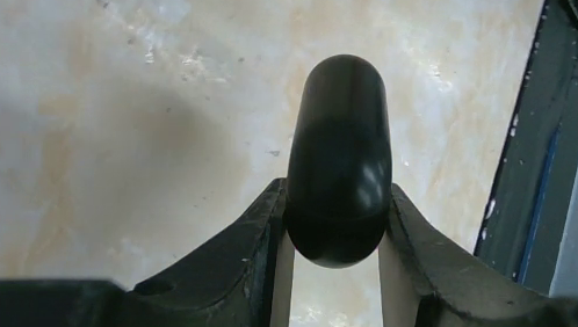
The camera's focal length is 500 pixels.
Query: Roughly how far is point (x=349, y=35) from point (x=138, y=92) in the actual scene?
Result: approx. 10.7 centimetres
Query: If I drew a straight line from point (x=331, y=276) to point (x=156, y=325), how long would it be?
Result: approx. 20.0 centimetres
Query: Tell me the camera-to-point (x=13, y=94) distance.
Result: approx. 15.0 centimetres
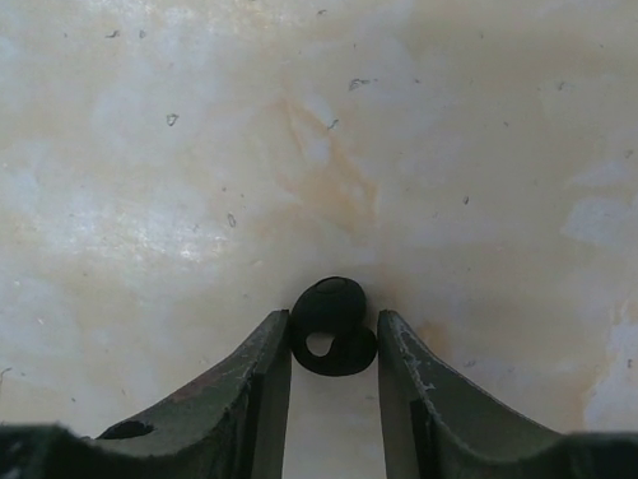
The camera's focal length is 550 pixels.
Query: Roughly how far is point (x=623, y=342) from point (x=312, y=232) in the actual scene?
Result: approx. 9.5 centimetres
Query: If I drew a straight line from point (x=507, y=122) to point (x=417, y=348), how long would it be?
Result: approx. 6.3 centimetres
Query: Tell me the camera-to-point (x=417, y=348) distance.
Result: approx. 11.2 centimetres
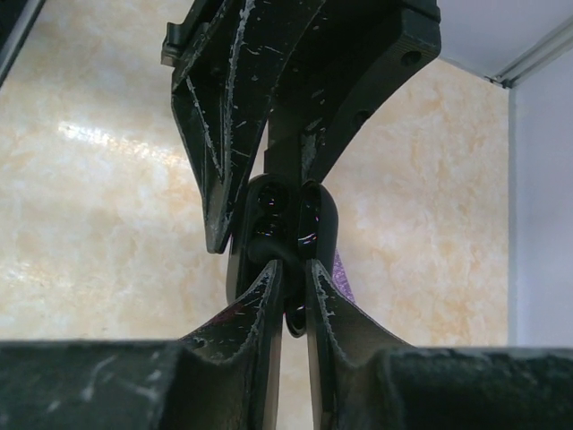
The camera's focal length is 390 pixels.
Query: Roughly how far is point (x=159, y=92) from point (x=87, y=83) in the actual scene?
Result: approx. 8.0 centimetres
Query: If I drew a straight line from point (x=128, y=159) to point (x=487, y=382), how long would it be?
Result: approx. 47.2 centimetres
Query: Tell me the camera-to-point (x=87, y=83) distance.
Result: approx. 46.1 centimetres
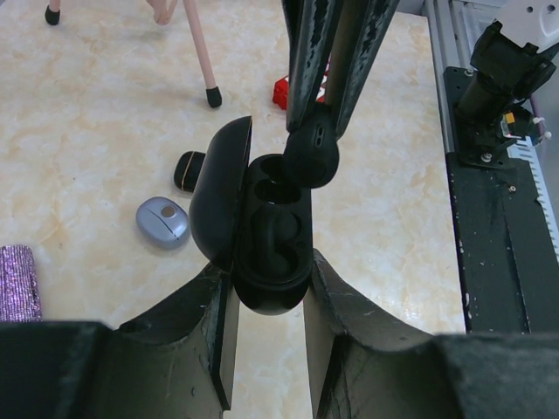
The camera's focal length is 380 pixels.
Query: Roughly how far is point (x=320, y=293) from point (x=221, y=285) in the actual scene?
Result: approx. 2.7 centimetres
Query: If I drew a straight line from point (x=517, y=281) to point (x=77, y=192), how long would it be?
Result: approx. 51.5 centimetres
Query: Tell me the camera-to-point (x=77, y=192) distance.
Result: approx. 43.0 centimetres
